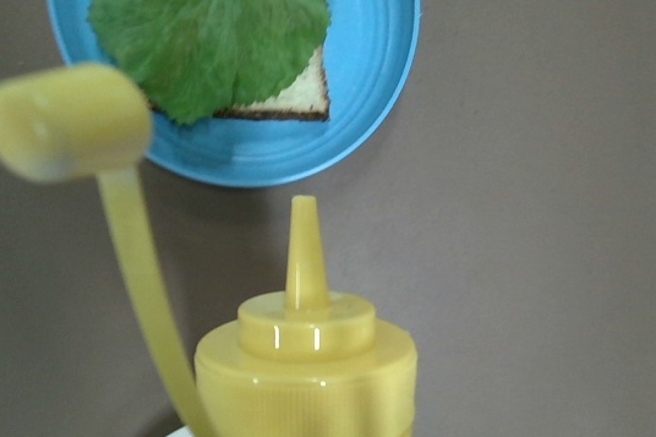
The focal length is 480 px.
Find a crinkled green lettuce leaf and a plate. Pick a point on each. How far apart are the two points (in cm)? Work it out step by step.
Crinkled green lettuce leaf: pixel (201, 53), depth ≈ 25.1 cm
Plate: pixel (372, 32), depth ≈ 27.9 cm
Offset in the image plane ≈ 9.7 cm
Depth offset = 27.9 - 25.1 = 2.8 cm
Distance = √(offset in the image plane² + depth offset²) = √(9.7² + 2.8²) = 10.1 cm
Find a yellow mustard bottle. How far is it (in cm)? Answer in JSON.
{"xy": [307, 380], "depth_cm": 9.4}
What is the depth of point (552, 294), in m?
0.333
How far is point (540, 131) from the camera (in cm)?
31.5
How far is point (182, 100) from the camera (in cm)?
26.2
